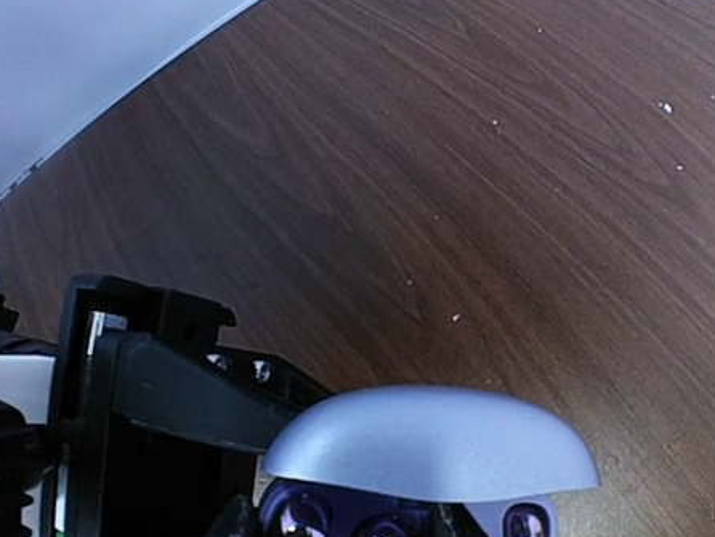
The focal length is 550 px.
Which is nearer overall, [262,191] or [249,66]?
[262,191]

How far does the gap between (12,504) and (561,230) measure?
33.9 centimetres

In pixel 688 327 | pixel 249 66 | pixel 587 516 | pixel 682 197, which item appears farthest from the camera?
pixel 249 66

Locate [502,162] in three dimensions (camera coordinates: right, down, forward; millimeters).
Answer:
(103, -74, 372)

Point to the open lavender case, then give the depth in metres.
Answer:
(432, 444), 0.085 metres

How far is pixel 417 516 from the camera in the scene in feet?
0.305

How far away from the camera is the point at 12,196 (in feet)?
1.496

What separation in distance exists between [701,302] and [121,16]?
56.2cm

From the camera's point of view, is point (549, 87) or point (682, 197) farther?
point (549, 87)

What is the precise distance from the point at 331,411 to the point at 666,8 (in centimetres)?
49.9

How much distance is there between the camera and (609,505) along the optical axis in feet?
0.901

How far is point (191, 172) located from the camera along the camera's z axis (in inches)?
16.57

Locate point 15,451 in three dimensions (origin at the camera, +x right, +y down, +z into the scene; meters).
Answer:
(-0.063, 0.035, 0.083)

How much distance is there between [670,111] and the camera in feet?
1.195

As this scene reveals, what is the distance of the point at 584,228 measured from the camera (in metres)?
0.343

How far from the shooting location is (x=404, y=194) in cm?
37.7

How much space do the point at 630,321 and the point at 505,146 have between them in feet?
0.500

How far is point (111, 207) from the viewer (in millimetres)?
424
